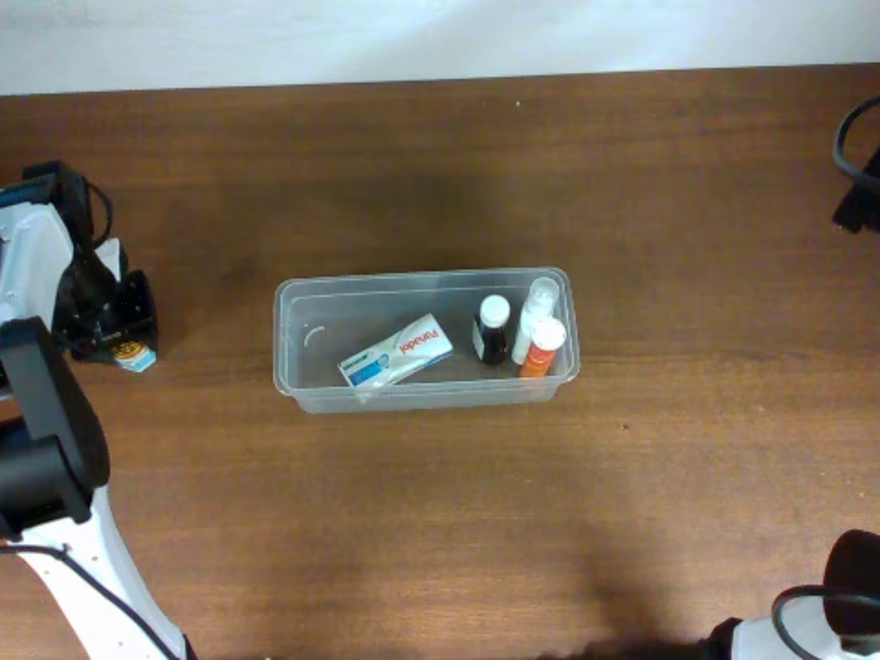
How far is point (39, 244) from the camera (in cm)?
64.6
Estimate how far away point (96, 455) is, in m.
0.57
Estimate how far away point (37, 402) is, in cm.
53.5
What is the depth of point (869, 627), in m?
0.45
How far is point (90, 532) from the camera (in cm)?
57.9
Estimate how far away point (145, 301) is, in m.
0.86
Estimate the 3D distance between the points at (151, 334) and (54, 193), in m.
0.21
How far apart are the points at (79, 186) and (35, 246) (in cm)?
20.0
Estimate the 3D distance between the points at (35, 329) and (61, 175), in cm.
31.2
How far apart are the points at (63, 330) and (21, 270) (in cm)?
25.9
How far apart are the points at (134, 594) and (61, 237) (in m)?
0.29
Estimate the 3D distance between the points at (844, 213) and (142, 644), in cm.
61.3
